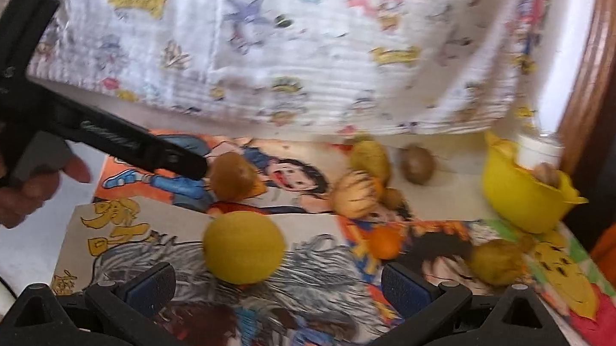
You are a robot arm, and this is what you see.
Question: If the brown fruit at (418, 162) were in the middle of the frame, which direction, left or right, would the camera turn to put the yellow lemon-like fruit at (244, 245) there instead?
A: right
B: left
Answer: B: left

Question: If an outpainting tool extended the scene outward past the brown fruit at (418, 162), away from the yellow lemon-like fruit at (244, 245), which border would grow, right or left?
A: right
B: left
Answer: A: right

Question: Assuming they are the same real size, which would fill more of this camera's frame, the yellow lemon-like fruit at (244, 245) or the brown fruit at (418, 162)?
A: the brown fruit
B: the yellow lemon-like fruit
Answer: B: the yellow lemon-like fruit

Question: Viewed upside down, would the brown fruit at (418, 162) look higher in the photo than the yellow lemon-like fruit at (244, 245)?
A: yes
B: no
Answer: B: no

